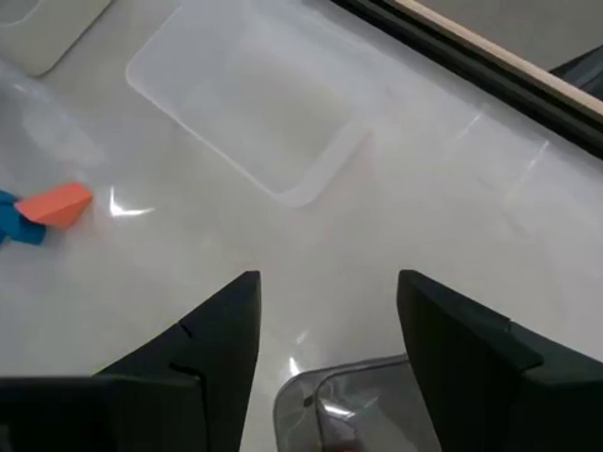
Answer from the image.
Operator: Of point 559,113 and point 192,363, which sits deeper in the scene?
A. point 192,363
B. point 559,113
Robot: B
Operator: Point 103,192 farther than point 479,122 by?
A. 0.137 metres
B. 0.086 metres
C. 0.054 metres
Robot: C
Operator: What depth would a depth sensor at the camera report for point 299,298?
A. 0.330 metres
B. 0.170 metres
Robot: A
Operator: Find the depth of point 456,112.
A. 0.340 metres
B. 0.670 metres
Robot: A
Operator: If I'm looking through this camera, how far away is point 318,60?
A. 1.031 metres
B. 0.376 metres
C. 0.623 metres
Robot: B
Operator: Find the distance between point 559,113 and point 103,192.
A. 3.839 metres
B. 0.848 metres
C. 1.804 metres
D. 0.399 metres
Robot: D
